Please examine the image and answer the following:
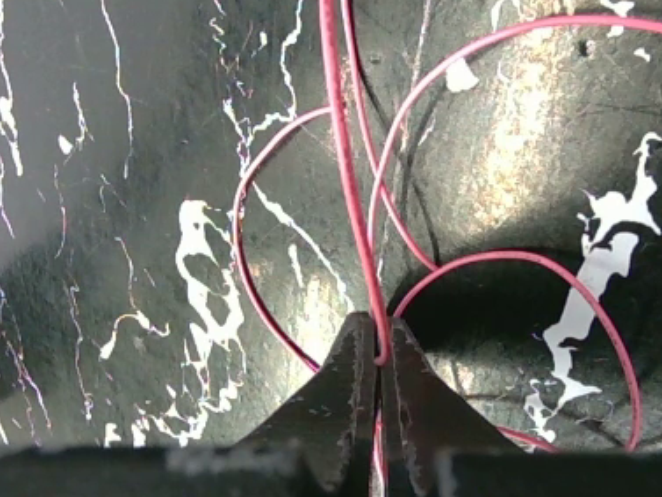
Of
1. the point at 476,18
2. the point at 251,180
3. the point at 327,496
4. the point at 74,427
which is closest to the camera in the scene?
the point at 327,496

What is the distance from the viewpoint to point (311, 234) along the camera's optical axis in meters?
0.157

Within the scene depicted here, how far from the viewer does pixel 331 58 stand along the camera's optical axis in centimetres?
13.3

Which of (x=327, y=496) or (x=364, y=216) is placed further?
(x=364, y=216)

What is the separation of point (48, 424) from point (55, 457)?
301 mm

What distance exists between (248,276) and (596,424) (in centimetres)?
9.1

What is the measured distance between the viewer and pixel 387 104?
0.427ft

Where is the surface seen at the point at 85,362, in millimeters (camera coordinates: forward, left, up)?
(260, 90, -42)

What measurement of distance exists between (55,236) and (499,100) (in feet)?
0.563

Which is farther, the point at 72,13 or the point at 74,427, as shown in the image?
the point at 74,427

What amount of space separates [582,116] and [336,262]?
0.219ft

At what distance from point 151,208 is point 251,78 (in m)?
0.060

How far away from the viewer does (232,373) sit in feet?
0.655

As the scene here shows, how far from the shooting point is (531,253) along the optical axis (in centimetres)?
12.2

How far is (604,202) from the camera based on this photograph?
0.110 m

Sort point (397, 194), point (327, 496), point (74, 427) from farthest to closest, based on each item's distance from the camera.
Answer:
point (74, 427), point (397, 194), point (327, 496)

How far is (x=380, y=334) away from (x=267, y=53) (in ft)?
0.206

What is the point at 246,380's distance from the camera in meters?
0.196

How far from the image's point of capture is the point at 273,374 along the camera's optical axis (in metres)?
0.188

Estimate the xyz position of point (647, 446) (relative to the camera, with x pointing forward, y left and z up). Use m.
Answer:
(0.122, -0.058, -0.036)

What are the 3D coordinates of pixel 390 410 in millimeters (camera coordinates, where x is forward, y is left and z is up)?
(93, -8, -22)

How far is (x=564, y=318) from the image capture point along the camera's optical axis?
0.403 ft
